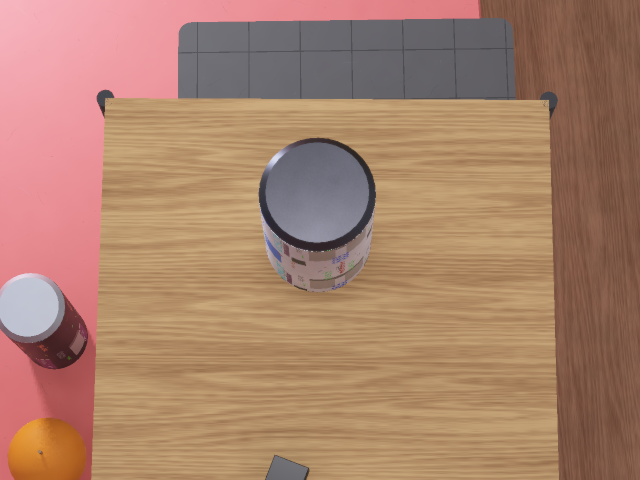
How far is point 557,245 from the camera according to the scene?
225.7 cm

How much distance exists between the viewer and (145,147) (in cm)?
108.4

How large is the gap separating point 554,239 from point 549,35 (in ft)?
0.94

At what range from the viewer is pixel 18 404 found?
1.38m

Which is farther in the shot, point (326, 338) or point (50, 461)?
point (50, 461)

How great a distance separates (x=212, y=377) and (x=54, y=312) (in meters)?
0.25

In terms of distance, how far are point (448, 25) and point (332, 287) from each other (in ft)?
1.54

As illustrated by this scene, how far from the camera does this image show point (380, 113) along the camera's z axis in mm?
1088

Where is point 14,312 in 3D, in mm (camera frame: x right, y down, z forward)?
(-227, 54, 1263)

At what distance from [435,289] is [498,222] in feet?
0.19

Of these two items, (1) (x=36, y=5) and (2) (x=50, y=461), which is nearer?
(2) (x=50, y=461)

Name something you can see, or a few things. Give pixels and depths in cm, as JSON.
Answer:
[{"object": "can", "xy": [317, 213], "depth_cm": 94.7}]

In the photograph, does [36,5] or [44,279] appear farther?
[36,5]

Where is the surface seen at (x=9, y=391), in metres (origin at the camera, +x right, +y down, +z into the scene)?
(-0.253, 0.124, 1.385)

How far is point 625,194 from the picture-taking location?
7.458ft

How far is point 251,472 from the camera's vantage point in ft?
3.40

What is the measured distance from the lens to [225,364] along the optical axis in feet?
3.45

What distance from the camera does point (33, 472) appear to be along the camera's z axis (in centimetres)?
131.6
